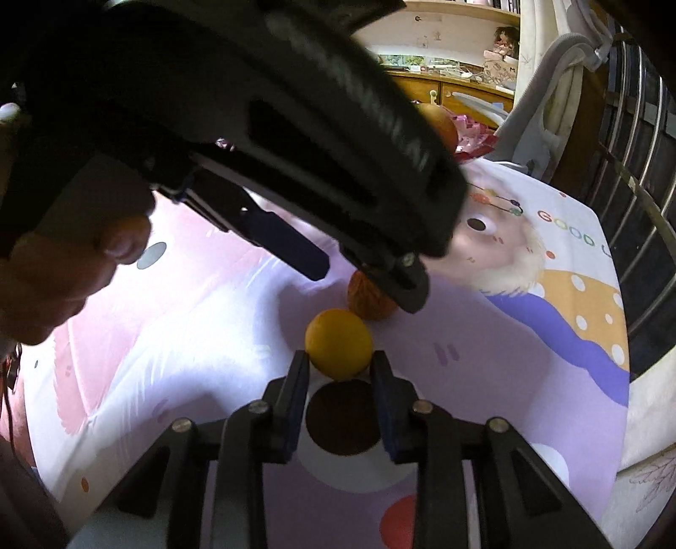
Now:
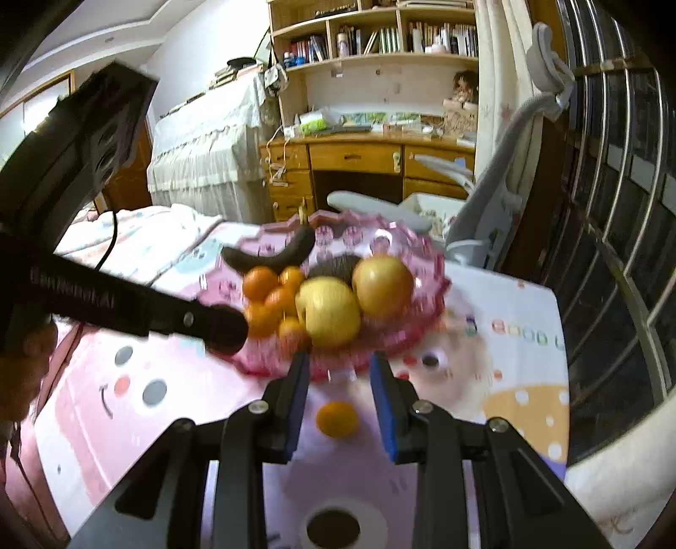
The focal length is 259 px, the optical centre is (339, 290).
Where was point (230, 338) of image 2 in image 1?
moved
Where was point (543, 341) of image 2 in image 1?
[590, 243]
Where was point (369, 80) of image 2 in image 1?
[408, 25]
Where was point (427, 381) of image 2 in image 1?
[473, 239]
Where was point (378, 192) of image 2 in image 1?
hidden
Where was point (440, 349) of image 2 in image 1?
[485, 216]
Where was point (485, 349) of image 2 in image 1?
[533, 229]
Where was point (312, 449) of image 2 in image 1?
[328, 295]
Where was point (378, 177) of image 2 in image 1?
hidden
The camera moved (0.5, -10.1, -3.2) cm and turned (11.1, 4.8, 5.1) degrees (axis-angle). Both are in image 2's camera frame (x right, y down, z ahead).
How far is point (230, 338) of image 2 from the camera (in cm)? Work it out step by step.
In image 1: it moved, so can't triangulate
Depth by eye ~ 13.0 cm
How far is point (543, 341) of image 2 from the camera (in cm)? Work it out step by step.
In image 1: (590, 243)
Lens distortion: too large to triangulate
Depth by eye ~ 24.1 cm
